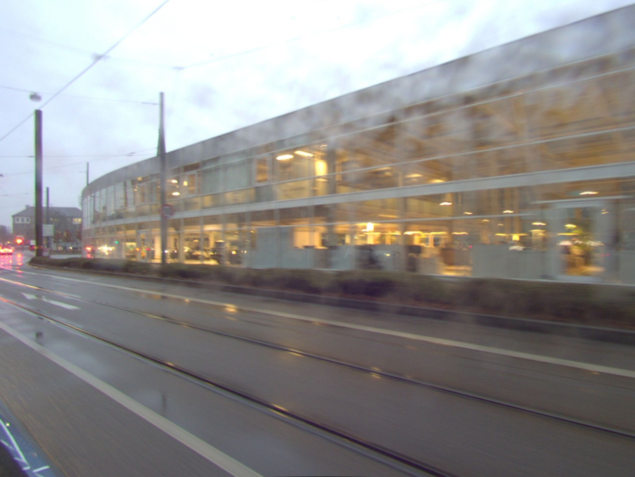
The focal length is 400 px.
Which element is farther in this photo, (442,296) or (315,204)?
(315,204)

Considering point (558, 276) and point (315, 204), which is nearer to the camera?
point (558, 276)

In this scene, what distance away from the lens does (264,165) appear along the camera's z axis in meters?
22.9

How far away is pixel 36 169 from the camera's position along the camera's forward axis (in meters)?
33.9

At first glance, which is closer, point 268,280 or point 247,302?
point 247,302

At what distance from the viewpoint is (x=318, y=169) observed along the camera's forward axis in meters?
20.6

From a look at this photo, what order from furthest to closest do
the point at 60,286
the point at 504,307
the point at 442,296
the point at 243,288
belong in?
the point at 60,286, the point at 243,288, the point at 442,296, the point at 504,307

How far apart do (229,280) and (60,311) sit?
519cm

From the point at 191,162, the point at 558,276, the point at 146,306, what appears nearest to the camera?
the point at 146,306

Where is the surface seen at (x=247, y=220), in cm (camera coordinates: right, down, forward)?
(-349, -90, 1979)

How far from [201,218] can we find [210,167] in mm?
2893

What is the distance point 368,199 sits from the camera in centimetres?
1495

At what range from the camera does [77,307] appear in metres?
9.56

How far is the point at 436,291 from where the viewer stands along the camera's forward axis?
8307mm

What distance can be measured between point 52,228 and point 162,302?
1685 inches

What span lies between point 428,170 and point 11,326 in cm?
2232

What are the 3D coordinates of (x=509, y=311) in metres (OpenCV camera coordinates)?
(3.55, 1.31, 7.27)

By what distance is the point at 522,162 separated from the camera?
2516 cm

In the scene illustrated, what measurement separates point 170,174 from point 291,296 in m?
19.5

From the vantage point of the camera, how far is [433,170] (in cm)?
2537

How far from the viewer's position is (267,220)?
2062 cm

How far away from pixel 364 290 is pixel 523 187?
582 centimetres

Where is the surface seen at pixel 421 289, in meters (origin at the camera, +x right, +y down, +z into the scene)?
(2.25, 1.07, 8.51)
